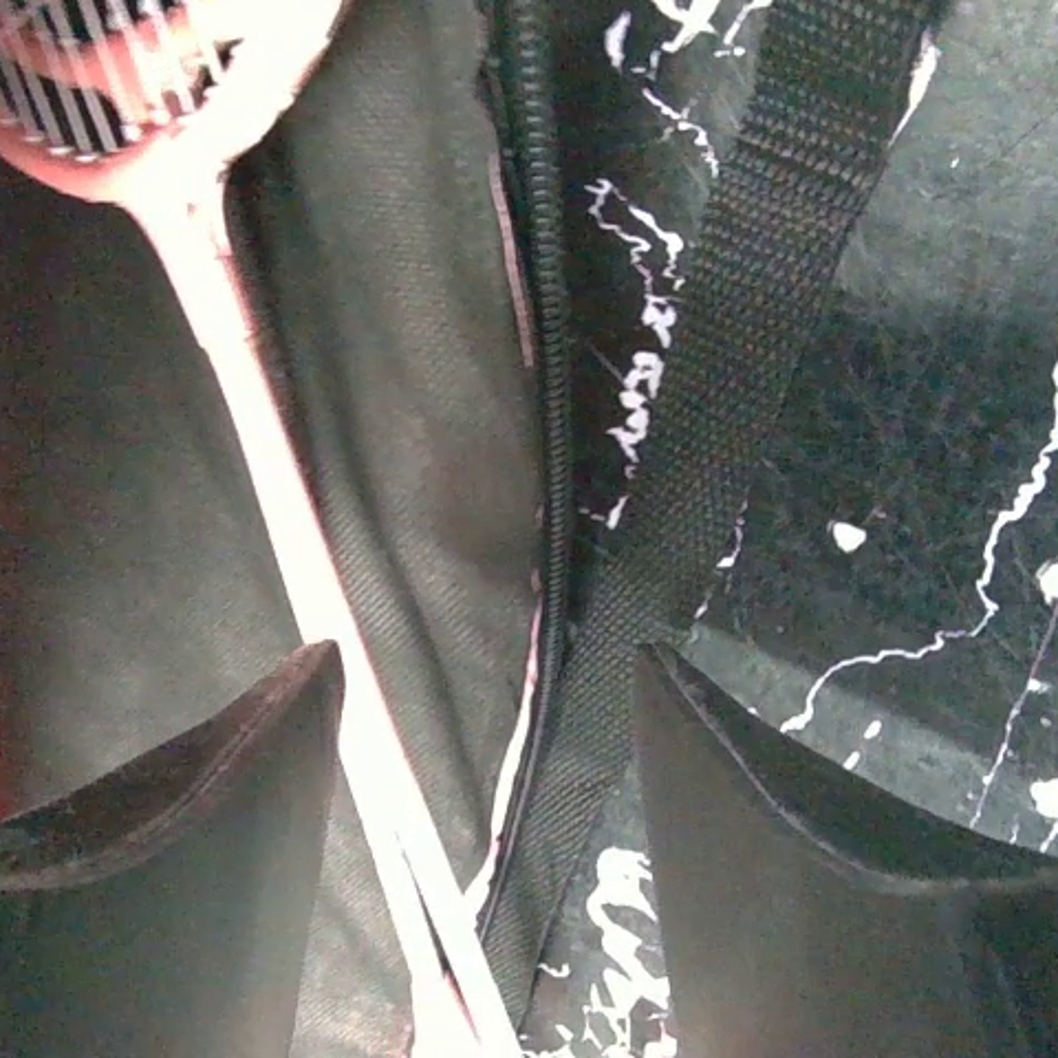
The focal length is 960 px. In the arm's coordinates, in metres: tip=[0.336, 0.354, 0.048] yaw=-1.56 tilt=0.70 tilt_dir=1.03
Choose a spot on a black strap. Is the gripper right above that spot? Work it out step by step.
Black strap: at (803, 166)
Where the gripper would land: (560, 605)
Error right in the picture ≈ 0.028 m
Error up in the picture ≈ 0.073 m
Picture right, in the arm's axes = (cos(yaw), sin(yaw)) = (cos(-1.56), sin(-1.56)) = (0.011, -1.000)
Picture up, in the arm's axes = (-sin(yaw), cos(yaw)) = (1.000, 0.011)
Move = error right · picture right + error up · picture up = 0.028 · (0.011, -1.000) + 0.073 · (1.000, 0.011) = (0.073, -0.027) m
Goal = tip + move = (0.336, 0.354) + (0.073, -0.027) = (0.409, 0.327) m
Length of the move = √(0.073² + (-0.027)²) = 0.078 m
Lined up (within 0.02 m)? 0.078 ≥ 0.02, so no
